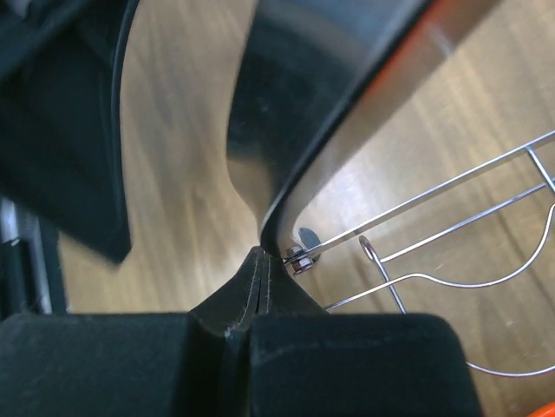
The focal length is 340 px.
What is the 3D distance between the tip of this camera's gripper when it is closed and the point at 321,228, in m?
0.068

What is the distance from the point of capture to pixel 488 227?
0.635 ft

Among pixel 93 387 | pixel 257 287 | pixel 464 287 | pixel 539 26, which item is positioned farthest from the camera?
pixel 539 26

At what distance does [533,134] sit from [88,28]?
234 millimetres

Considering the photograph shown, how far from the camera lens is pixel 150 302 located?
8.54 inches

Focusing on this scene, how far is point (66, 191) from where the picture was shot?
0.421ft

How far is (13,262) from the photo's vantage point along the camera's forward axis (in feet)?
0.787

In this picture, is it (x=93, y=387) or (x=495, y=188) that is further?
(x=495, y=188)

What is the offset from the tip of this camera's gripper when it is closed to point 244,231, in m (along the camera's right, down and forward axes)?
(-0.016, -0.006, 0.067)

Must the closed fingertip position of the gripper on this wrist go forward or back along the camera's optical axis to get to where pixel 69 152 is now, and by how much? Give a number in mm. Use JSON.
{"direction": "back", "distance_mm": 25}

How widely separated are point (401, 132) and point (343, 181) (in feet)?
0.156

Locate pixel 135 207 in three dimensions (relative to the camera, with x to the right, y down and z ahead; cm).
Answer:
(-9.8, -0.2, 23.2)

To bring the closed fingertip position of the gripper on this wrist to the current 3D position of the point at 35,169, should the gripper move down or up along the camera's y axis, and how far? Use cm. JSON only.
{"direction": "up", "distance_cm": 3.4}

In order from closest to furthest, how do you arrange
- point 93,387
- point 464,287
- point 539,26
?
point 93,387 → point 464,287 → point 539,26

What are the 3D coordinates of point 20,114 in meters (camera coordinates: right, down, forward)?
(-0.085, -0.031, 0.110)

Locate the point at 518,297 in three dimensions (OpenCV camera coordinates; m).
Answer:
(0.130, 0.048, 0.184)

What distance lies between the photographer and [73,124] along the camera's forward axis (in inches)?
4.81

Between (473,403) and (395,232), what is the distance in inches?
7.06

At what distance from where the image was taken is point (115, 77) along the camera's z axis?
0.131 metres

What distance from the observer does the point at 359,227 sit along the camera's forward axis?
0.673ft

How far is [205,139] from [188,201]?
1.75 inches

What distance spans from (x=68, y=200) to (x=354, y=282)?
0.150m

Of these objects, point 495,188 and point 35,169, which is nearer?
point 35,169

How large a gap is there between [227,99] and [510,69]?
0.596ft

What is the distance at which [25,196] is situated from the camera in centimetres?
11.9

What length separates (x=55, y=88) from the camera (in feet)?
0.380

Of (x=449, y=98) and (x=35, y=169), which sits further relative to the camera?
(x=449, y=98)
